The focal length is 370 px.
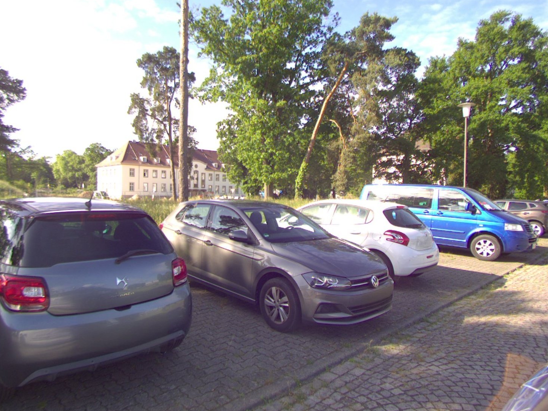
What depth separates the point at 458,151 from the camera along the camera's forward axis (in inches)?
2280

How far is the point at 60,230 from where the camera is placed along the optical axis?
2.91 metres

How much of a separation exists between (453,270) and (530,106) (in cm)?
5189

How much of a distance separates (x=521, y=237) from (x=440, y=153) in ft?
138

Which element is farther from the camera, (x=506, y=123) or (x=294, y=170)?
(x=506, y=123)

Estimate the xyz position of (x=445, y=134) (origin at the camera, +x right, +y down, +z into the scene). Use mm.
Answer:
(25155, -10159, 58480)

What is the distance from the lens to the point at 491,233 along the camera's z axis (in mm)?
10468

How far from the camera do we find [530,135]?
166ft

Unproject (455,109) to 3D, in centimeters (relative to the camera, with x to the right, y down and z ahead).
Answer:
(2123, -1095, 4669)

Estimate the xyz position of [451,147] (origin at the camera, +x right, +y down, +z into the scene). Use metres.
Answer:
(22.16, -7.03, 49.68)

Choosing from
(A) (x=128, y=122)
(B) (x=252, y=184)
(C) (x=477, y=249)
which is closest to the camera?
(C) (x=477, y=249)

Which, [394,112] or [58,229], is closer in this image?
[58,229]

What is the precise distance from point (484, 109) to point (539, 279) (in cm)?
5390

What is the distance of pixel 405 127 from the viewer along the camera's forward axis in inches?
1979

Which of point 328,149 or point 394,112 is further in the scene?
point 394,112

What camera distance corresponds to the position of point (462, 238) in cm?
1089

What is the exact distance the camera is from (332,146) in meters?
40.8

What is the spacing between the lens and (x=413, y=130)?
2009 inches

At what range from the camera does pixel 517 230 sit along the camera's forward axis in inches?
399

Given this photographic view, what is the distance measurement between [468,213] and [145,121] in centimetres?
4804

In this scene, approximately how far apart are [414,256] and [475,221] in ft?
16.5

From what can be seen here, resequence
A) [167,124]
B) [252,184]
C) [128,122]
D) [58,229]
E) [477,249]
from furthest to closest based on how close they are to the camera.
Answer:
1. [252,184]
2. [167,124]
3. [128,122]
4. [477,249]
5. [58,229]

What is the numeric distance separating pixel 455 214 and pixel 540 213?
901 centimetres
